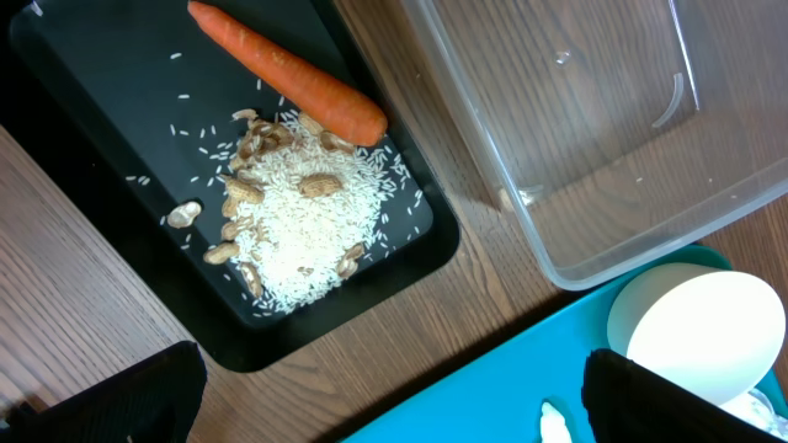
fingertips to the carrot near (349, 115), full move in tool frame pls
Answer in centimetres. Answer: Left 2.7 cm, up 2.5 cm, forward 17.1 cm
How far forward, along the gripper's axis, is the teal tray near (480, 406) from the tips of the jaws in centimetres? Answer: 16.9 cm
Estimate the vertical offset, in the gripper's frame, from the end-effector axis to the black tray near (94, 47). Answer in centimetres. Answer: Up 6.2 cm
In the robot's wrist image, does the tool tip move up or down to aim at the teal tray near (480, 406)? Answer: Down
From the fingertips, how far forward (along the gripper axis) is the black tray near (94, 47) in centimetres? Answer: 19.2 cm
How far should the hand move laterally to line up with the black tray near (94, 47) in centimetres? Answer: Left 18.3 cm
